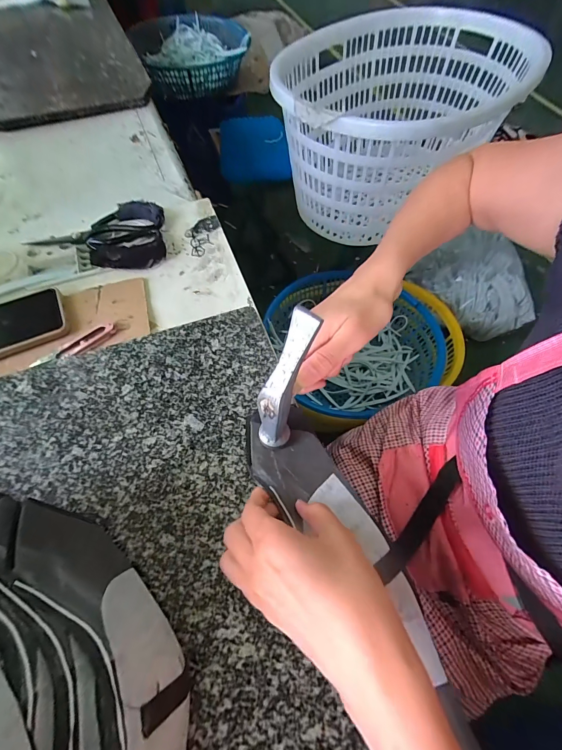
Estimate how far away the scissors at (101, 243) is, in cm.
47.4
